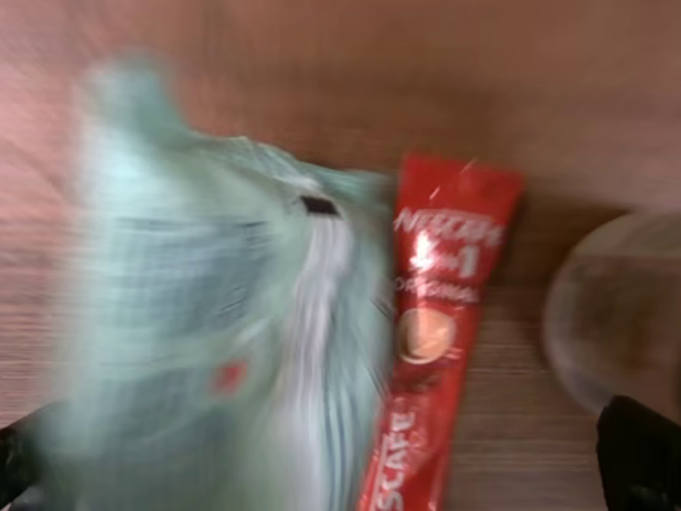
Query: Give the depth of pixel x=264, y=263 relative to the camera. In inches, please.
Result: It's about 5.4 inches away.
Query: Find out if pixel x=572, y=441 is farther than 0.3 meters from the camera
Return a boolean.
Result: false
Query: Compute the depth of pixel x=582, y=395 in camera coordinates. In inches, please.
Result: Roughly 5.8 inches.
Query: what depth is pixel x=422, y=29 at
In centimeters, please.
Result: Its depth is about 14.6 centimeters.
